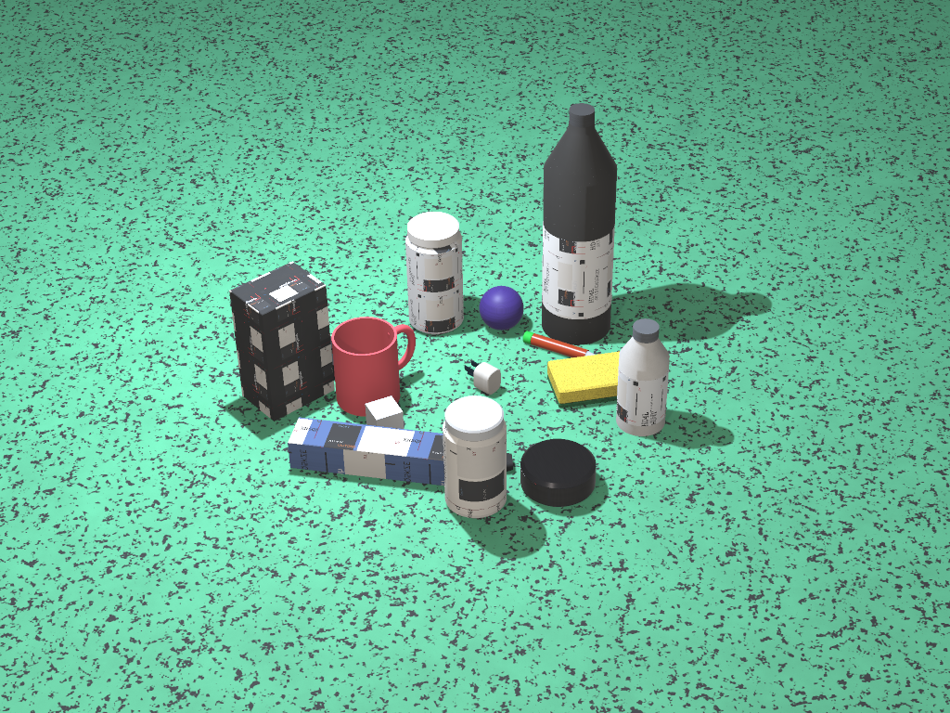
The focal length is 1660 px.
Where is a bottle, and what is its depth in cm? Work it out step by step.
Location: (578, 233)
Edges: (542, 223), (614, 225)
Apparent size = sqrt((614 - 542)^2 + (225 - 223)^2) = 72 px
True size ≈ 8.6 cm
Depth = focal length * true size / apparent size = 1660 * 8.6 / 72 = 198.3 cm
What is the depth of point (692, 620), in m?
1.717
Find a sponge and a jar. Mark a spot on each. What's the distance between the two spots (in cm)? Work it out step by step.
Sponge: pixel (584, 379), depth ≈ 200.0 cm
Jar: pixel (475, 457), depth ≈ 178.4 cm
Difference across the image ≈ 15.4 cm
Depth difference = 200.0 - 178.4 = 21.6 cm
Total distance = sqrt(difference across the image^2 + depth difference^2) = sqrt(15.4^2 + 21.6^2) = 26.5 cm
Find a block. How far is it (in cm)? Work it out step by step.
Location: (384, 413)
Edges: (365, 412), (402, 412)
Apparent size = 402 - 365 = 37 px
True size ≈ 4.2 cm
Depth = focal length * true size / apparent size = 1660 * 4.2 / 37 = 188.4 cm
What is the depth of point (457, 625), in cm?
171.7
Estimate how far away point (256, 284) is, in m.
1.939
